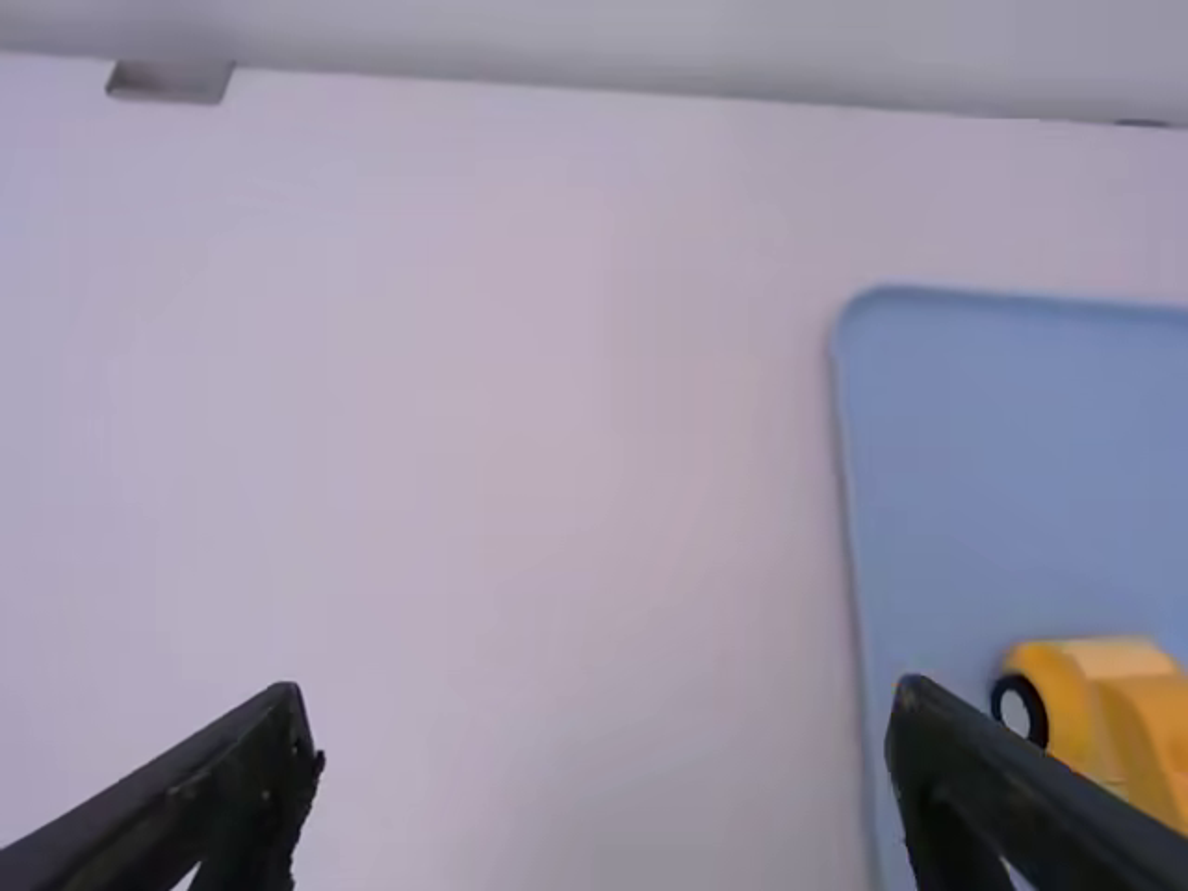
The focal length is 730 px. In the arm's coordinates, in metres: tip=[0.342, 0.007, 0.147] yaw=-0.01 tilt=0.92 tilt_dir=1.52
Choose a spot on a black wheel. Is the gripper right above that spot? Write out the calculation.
Black wheel: at (1020, 706)
Spot straight below the gripper: (580, 785)
Error right in the image ≈ 0.159 m
Error up in the image ≈ 0.025 m
Image right, in the arm's axes = (cos(yaw), sin(yaw)) = (cos(-0.01), sin(-0.01)) = (1.000, -0.010)
Image up, in the arm's axes = (-sin(yaw), cos(yaw)) = (0.010, 1.000)
Move = error right · image right + error up · image up = 0.159 · (1.000, -0.010) + 0.025 · (0.010, 1.000) = (0.159, 0.023) m
New position = tip + move = (0.342, 0.007) + (0.159, 0.023) = (0.501, 0.030) m
Length of the move = √(0.159² + 0.023²) = 0.161 m
Lined up (within 0.02 m)? 0.161 ≥ 0.02, so no
